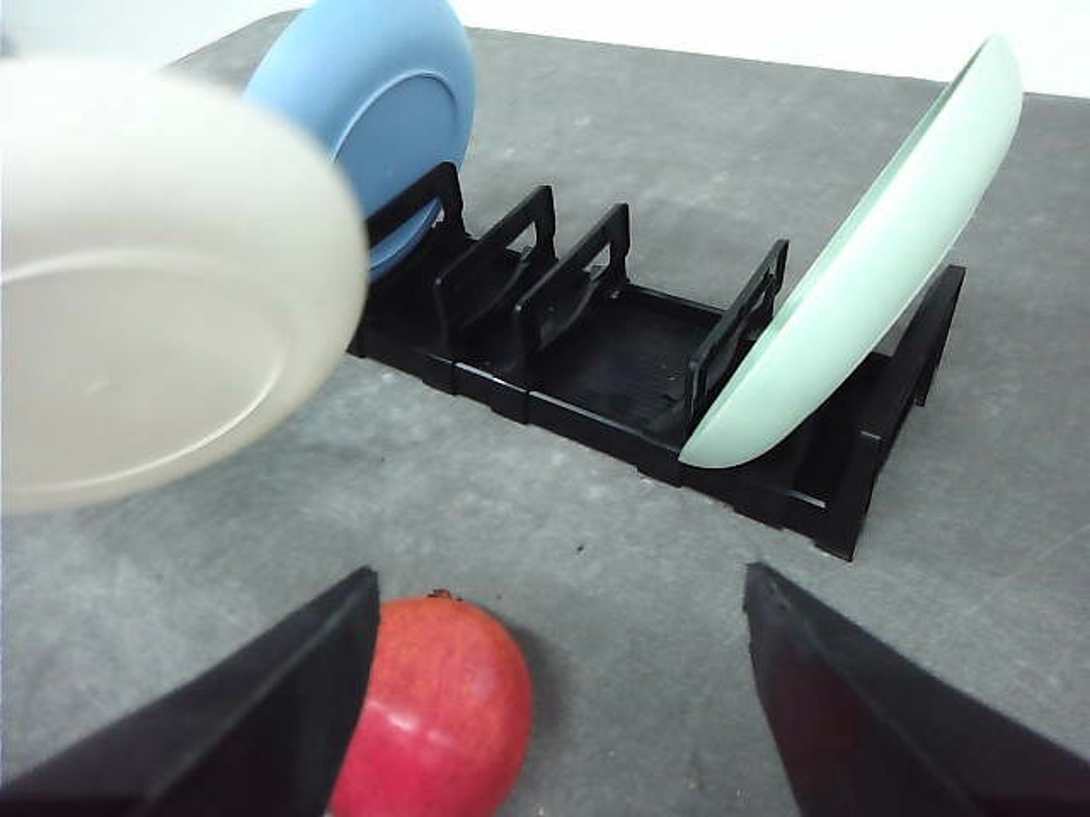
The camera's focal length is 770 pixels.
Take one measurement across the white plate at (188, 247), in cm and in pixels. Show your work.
Physical size ≈ 15.0 cm
Edges: (182, 81), (185, 474)
Size in the image = sqrt((185 - 182)^2 + (474 - 81)^2) = 393 px
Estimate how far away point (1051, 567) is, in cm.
32.3
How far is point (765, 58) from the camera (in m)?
0.704
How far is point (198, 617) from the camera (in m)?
0.355
